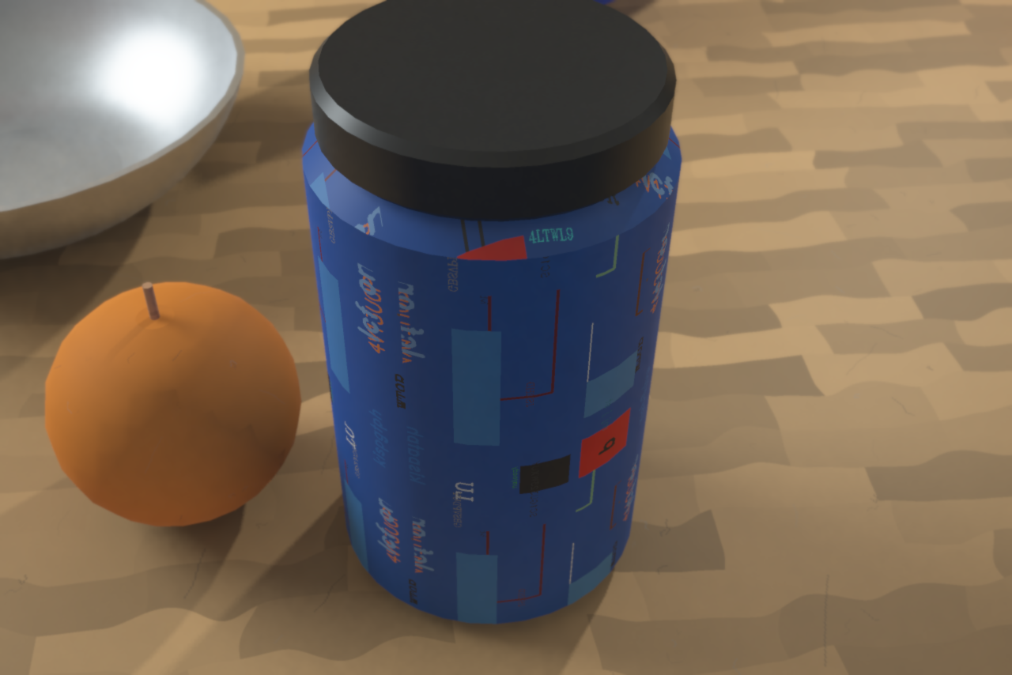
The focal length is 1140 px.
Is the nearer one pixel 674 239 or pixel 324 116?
pixel 324 116

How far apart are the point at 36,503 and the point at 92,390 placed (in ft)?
0.204

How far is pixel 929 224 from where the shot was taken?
426mm

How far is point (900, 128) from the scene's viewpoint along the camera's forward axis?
478 mm

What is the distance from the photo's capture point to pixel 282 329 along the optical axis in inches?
14.78

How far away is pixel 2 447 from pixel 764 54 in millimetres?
367

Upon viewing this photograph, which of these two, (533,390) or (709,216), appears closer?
(533,390)

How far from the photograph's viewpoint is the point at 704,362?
367 mm

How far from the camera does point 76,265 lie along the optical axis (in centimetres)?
39.9

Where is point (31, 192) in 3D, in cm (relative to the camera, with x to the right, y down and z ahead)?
(-17.8, -5.4, 42.5)

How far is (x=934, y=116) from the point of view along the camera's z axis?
48.6 centimetres

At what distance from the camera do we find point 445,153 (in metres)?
0.199

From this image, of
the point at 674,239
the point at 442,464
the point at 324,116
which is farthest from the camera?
the point at 674,239

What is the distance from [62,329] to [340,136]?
203 millimetres

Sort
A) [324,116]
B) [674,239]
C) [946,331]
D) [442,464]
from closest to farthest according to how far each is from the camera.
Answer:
[324,116], [442,464], [946,331], [674,239]

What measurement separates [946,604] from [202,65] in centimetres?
33.1

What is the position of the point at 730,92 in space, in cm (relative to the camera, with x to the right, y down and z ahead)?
(9.9, -10.7, 49.8)

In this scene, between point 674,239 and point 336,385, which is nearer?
point 336,385

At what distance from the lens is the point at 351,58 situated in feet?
0.733

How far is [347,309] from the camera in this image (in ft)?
0.764

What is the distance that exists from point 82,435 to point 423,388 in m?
0.098

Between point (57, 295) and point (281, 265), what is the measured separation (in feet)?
0.248

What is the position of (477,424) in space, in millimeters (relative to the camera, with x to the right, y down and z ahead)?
(-6, 18, 237)
